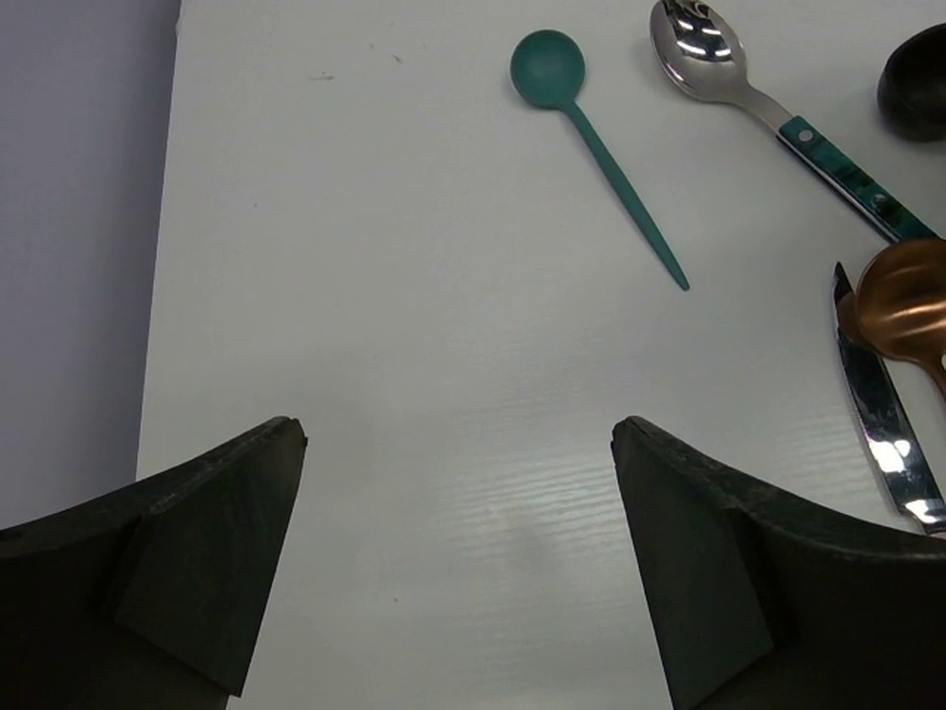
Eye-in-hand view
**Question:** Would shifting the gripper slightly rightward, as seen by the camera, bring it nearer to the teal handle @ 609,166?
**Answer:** Yes.

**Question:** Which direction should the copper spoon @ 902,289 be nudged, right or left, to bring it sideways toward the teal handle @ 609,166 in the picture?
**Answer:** Left.

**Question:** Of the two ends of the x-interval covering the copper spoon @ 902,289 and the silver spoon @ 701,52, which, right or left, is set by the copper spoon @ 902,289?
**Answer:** Right.

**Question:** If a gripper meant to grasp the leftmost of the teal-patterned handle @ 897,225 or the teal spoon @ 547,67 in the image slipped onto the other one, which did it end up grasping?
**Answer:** The teal-patterned handle.

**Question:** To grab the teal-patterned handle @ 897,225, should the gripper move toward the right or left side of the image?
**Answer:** Right.

